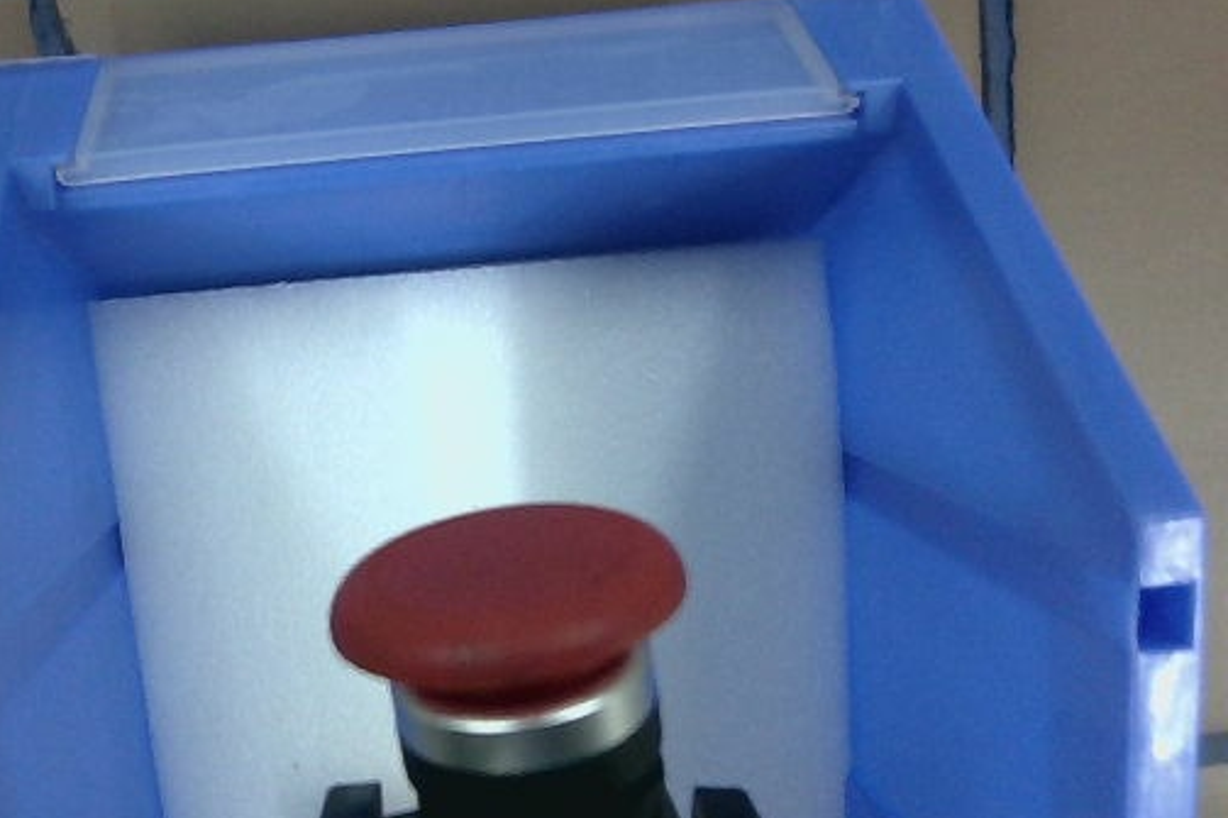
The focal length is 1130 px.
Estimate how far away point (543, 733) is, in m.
0.130
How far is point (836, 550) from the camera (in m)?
0.275
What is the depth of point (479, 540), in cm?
15.1
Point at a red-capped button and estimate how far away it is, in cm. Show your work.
Location: (513, 604)
Edge pixels: (336, 638), (685, 579)
Span in the image = sqrt((685 - 336)**2 + (638 - 579)**2) = 354 px
Actual span ~ 4.4 cm
Distance = focal length * actual span / span in the image = 1130 * 4.4 / 354 = 14.0 cm
